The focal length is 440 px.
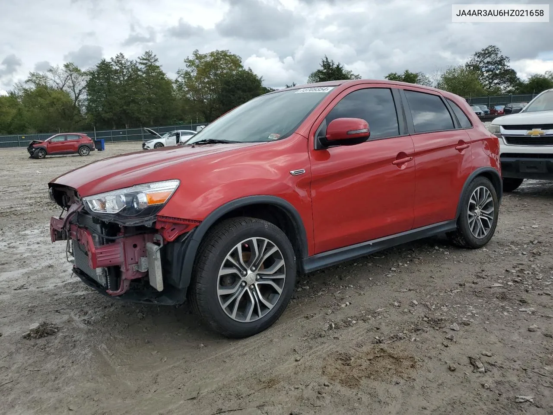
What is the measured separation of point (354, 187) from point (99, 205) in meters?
1.93

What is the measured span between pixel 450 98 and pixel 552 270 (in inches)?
80.4

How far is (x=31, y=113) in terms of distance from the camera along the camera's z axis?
7100cm

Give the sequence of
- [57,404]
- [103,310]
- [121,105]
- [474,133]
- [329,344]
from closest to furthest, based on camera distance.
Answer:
[57,404]
[329,344]
[103,310]
[474,133]
[121,105]

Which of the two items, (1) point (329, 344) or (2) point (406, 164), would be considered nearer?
(1) point (329, 344)

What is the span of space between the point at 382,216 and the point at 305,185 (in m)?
0.94

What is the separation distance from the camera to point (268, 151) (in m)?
3.21

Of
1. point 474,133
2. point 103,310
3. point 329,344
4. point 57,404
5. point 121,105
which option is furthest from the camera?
point 121,105

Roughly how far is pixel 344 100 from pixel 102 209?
2150 millimetres

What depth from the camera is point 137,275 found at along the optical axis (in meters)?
2.83

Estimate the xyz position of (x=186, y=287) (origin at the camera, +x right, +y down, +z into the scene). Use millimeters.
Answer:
(-573, 510, 2801)

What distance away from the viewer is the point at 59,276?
4.60m

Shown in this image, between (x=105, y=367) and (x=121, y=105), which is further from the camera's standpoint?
(x=121, y=105)

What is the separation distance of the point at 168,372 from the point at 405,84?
3467mm

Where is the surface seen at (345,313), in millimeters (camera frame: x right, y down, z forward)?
(539, 830, 3445)

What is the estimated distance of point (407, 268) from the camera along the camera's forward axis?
441 cm

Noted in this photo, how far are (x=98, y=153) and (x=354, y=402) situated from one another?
107 ft

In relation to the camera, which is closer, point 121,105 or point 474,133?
point 474,133

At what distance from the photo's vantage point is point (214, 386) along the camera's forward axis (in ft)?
8.46

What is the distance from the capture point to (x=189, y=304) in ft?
10.00

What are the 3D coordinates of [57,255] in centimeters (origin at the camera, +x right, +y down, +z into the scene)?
(-264, 58, 530)

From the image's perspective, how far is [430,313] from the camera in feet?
11.1

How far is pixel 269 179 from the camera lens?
3119 mm
